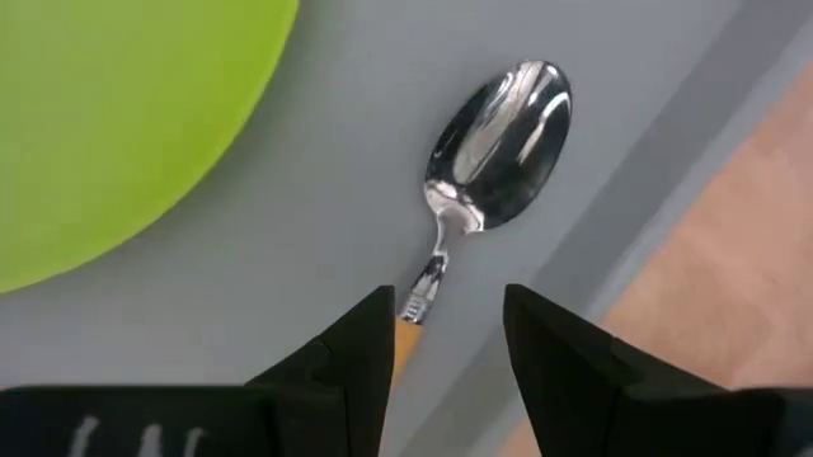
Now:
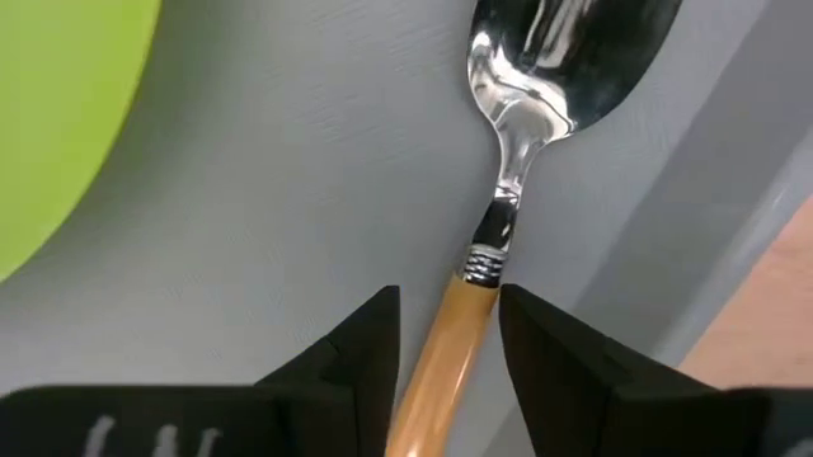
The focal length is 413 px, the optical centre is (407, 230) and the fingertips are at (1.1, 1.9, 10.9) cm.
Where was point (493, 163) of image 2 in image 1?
[431, 239]
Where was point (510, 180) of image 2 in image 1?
[442, 252]
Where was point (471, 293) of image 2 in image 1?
[406, 328]
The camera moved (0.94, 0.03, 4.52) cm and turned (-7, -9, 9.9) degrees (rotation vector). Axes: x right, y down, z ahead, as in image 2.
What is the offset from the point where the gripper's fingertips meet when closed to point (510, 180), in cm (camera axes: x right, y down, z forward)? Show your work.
In image 1: (442, 252)
Lens distortion: small
Without the rotation = (442, 252) rotated by (7, 9, -9.9) degrees = (508, 189)
Shift in y = 189 - 180 = 9 px, too small to triangulate
Depth ≈ 10.7 cm
Right of the camera = (x - centre x) · depth / focal length = (510 - 407) · 10.7 / 413 = 2.7 cm
Down from the camera = (y - centre y) · depth / focal length = (180 - 230) · 10.7 / 413 = -1.3 cm
Offset = (right, down, depth) - fingertips = (2.7, -1.3, 10.7) - (1.1, 1.9, 10.9) = (1.6, -3.2, -0.2) cm
Would the fingertips close on that exact spot? no
